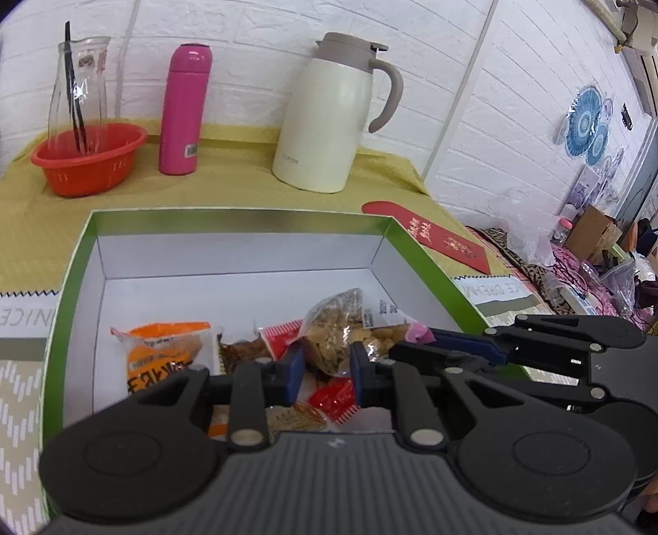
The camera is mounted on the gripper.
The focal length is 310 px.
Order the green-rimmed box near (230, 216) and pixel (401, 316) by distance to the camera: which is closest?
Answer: Pixel (401, 316)
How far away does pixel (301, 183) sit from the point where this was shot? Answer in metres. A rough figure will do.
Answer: About 0.47 m
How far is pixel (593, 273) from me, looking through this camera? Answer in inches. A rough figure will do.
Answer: About 37 in
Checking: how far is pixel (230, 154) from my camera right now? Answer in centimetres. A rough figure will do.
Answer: About 49 cm
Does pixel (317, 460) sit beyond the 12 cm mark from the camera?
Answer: No
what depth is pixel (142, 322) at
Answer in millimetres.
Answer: About 199 mm
